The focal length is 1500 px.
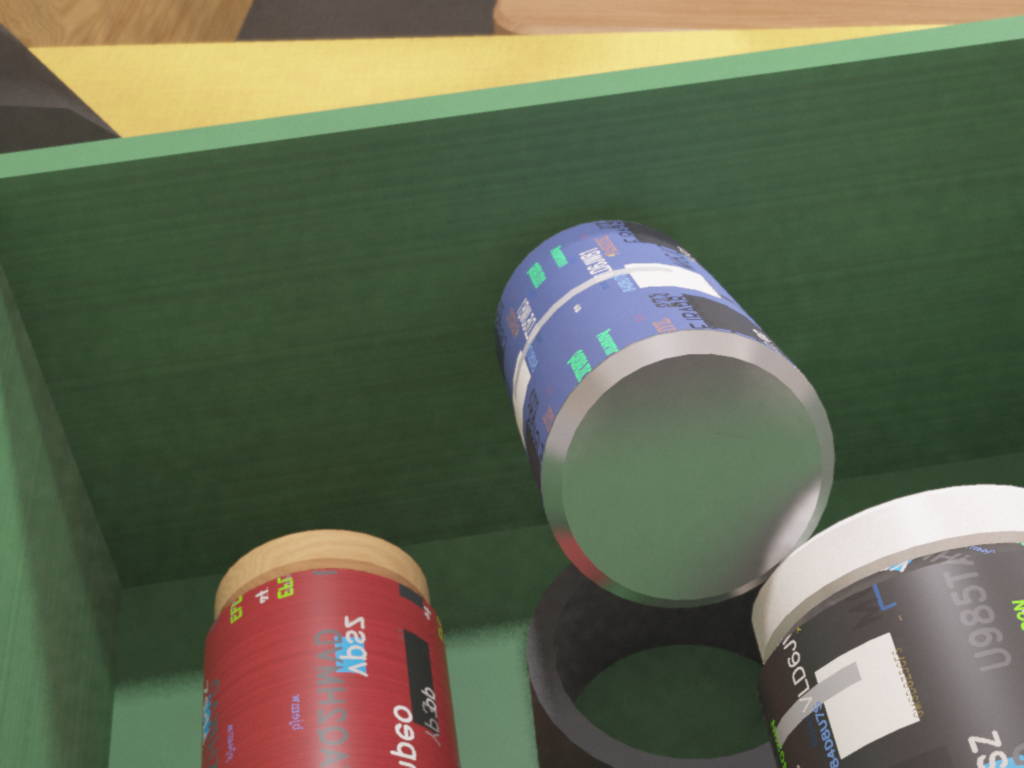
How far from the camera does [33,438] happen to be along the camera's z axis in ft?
1.409

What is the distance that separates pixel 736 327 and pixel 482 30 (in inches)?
75.90

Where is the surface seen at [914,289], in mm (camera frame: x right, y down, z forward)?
(128, -30, 475)

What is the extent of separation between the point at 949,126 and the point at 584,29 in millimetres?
824

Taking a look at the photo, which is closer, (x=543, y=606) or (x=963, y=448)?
(x=543, y=606)

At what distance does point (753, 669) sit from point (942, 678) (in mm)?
179

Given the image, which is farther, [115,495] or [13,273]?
[115,495]

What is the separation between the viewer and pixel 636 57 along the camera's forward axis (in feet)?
2.509

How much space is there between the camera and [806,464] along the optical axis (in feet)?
1.081

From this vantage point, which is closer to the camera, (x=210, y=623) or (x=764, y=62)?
(x=764, y=62)

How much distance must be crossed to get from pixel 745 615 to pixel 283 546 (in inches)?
5.61

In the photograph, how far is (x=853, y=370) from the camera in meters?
0.494

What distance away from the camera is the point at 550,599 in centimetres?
43.4

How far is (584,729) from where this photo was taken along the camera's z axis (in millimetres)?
400

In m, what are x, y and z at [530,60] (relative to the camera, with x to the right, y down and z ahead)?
(0.010, -0.166, 0.771)

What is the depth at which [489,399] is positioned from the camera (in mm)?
481

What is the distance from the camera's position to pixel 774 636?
0.336 m
